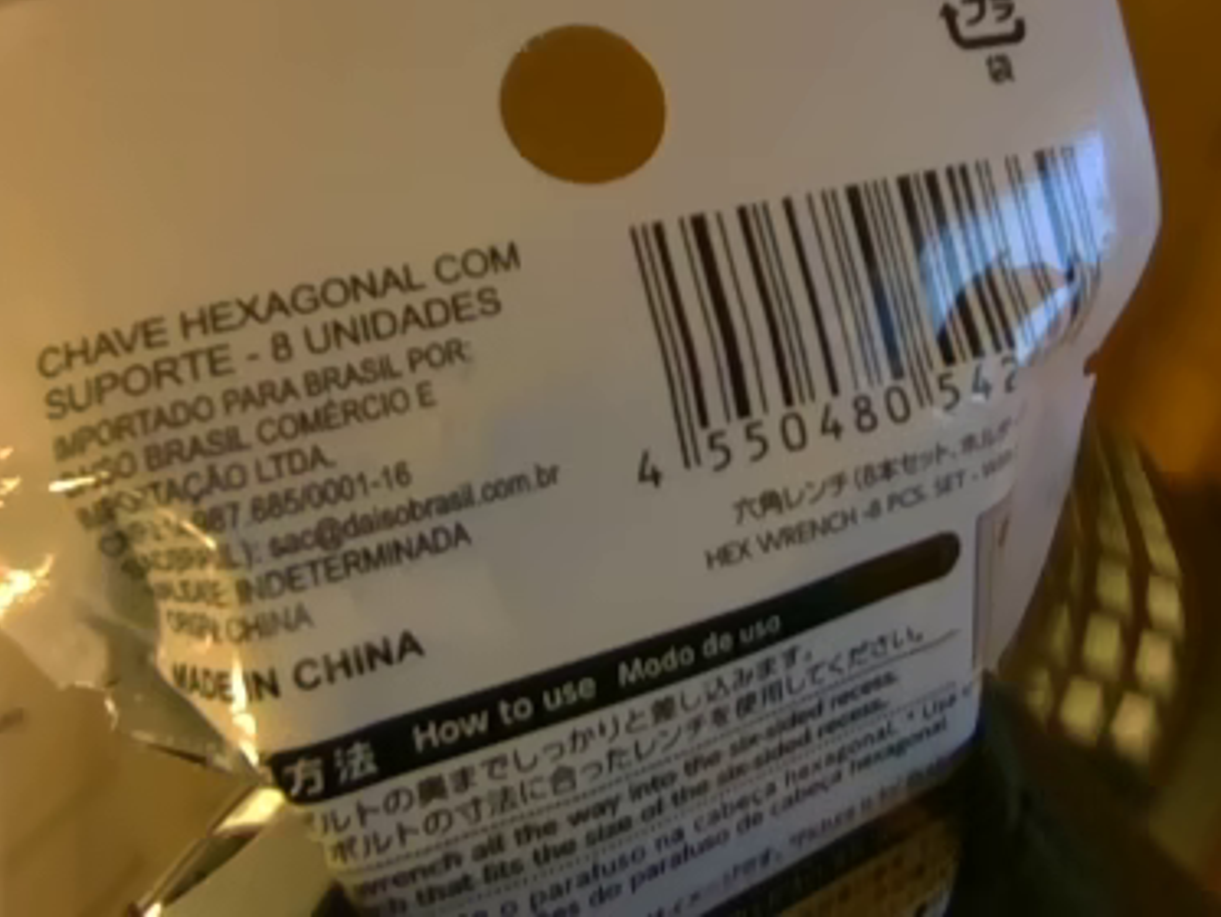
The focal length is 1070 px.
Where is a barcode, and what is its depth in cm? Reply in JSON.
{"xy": [829, 293], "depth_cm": 6.6}
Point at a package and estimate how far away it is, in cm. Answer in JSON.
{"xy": [515, 257], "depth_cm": 6.2}
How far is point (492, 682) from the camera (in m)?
0.062
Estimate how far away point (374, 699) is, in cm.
6.0
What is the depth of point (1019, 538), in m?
0.078
